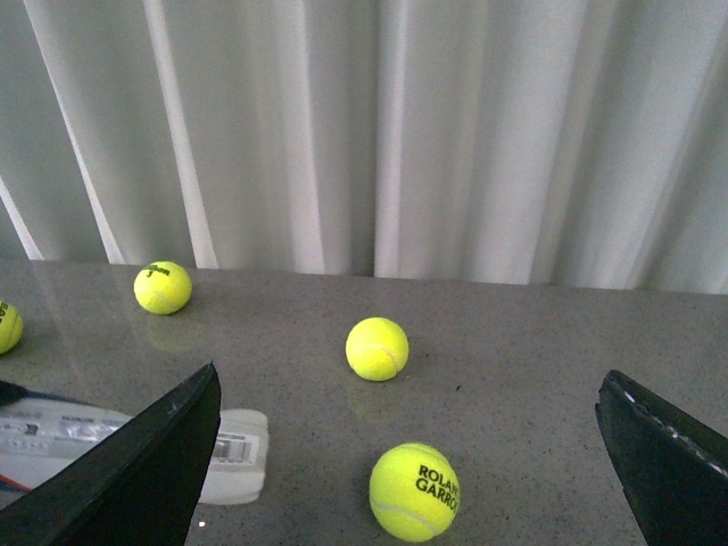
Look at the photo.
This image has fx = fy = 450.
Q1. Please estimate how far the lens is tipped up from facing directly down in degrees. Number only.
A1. 61

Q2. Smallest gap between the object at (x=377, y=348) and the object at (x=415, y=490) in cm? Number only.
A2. 12.6

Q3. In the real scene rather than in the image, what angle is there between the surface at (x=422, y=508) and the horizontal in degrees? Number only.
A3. 58

